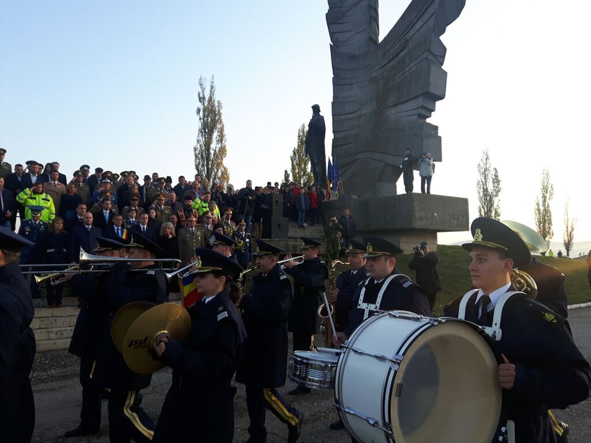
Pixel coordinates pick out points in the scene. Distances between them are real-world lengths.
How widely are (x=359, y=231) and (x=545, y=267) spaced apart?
53.4 feet

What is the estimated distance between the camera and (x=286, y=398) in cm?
614

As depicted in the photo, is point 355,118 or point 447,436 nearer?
point 447,436

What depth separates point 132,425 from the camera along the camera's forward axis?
12.2 feet

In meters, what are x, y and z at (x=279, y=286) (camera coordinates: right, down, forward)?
(-0.16, 0.63, 4.61)

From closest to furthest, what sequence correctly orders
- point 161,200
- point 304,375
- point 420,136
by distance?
point 304,375 → point 161,200 → point 420,136

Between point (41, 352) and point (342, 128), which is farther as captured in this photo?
point (342, 128)

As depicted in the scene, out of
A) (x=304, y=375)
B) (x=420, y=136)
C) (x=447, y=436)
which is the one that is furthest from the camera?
(x=420, y=136)

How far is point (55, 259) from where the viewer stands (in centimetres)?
914

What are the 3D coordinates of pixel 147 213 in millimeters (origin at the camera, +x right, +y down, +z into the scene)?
(-3477, -183, 11195)

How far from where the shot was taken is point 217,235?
20.2ft

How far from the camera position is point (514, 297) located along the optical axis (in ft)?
7.95

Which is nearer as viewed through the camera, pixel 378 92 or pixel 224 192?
pixel 224 192

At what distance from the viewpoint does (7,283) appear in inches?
104

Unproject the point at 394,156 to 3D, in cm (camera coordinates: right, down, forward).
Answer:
(445, -295, 2145)

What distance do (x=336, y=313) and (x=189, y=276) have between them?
238 centimetres

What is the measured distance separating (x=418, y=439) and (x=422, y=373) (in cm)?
32

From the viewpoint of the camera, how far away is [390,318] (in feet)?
8.93

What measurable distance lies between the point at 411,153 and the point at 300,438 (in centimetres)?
1696

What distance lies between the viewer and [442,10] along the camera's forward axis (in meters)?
20.9

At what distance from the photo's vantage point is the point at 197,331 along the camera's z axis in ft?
10.3

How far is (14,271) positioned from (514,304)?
275 cm

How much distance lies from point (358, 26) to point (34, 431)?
77.6ft
